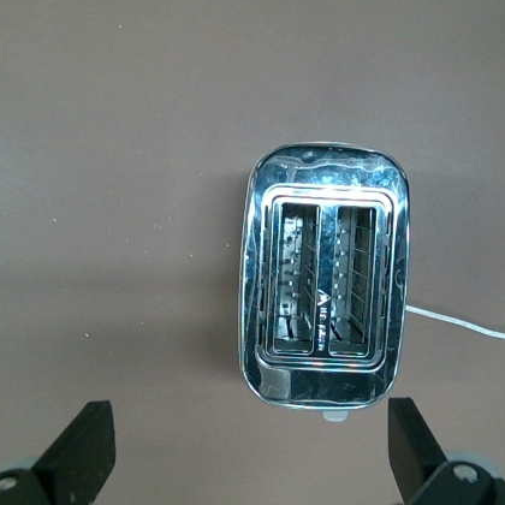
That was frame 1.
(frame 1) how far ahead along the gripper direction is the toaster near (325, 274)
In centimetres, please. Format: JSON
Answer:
{"answer_cm": 26.9}
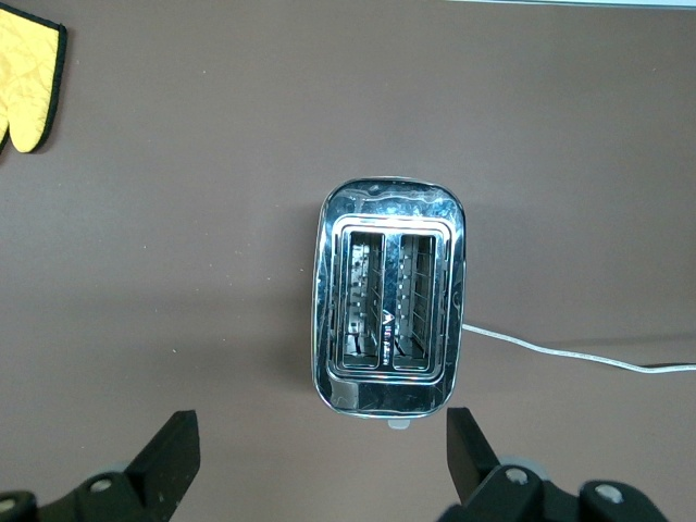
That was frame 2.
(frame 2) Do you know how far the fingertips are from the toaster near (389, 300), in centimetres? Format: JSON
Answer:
{"answer_cm": 27.5}
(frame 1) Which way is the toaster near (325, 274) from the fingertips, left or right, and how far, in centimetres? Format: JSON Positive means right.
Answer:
{"right_cm": 5.4}
